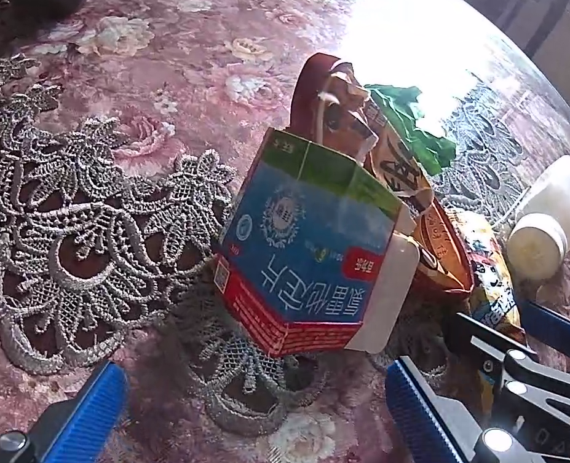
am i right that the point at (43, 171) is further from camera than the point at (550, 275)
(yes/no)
No
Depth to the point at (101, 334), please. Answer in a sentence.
The depth is 135 millimeters.
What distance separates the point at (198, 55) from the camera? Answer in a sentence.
It's roughly 240 millimeters from the lens.
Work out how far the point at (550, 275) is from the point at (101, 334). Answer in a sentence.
I get 249 millimeters.
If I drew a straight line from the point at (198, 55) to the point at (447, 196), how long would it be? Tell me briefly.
Approximately 196 millimeters.
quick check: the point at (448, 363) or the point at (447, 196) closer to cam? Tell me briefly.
The point at (448, 363).
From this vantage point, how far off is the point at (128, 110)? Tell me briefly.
Roughly 197 millimeters from the viewpoint.
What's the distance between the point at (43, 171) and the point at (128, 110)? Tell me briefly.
Just about 61 millimeters.
